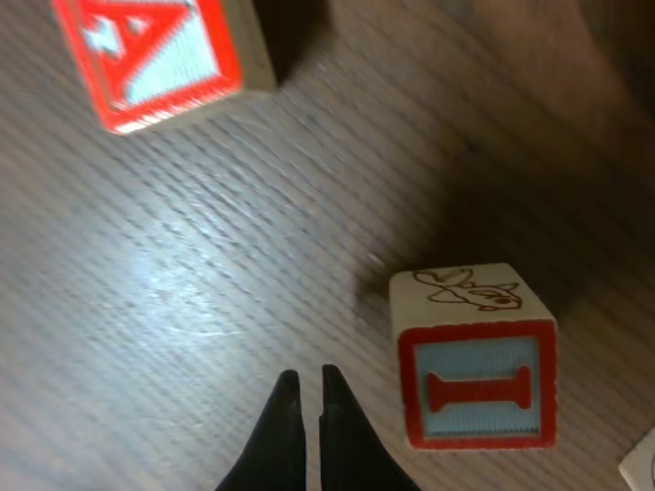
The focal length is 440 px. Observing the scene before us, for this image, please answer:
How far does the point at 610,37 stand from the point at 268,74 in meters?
0.073

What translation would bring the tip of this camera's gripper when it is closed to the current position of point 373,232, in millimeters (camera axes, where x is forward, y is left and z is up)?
(19, -18, 38)

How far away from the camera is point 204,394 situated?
133 millimetres

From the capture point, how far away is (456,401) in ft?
0.283

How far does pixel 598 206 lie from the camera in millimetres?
107

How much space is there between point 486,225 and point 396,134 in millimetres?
31

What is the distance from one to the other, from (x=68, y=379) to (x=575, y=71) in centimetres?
16.4

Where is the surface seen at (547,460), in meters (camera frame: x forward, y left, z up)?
(0.129, -0.062, -0.061)

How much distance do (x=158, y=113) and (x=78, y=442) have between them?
124 millimetres

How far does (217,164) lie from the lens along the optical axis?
112mm

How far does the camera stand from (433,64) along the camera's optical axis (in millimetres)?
101

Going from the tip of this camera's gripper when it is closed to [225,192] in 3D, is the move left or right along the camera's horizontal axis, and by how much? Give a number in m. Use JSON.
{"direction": "left", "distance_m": 0.020}

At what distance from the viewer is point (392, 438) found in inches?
5.17

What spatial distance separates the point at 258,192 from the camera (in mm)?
113

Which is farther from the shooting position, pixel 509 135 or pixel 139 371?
pixel 139 371

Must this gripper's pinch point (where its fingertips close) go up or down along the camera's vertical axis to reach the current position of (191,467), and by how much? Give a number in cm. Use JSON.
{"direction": "down", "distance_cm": 3.9}

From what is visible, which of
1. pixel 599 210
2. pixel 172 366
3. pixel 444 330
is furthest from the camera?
pixel 172 366

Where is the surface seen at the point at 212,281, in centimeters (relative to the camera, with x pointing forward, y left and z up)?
(12.2, 3.2, -1.0)

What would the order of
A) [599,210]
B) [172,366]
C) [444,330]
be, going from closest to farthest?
[444,330] < [599,210] < [172,366]

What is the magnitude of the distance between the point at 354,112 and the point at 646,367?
0.323 ft

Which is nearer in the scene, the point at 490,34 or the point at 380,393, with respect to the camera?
the point at 490,34

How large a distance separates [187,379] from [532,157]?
112 mm

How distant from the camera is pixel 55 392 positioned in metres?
0.139

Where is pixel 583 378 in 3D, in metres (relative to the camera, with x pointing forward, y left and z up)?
(0.120, -0.067, -0.035)

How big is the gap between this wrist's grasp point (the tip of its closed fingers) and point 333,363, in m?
0.032

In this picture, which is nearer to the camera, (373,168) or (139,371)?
(373,168)

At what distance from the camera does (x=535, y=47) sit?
0.098m
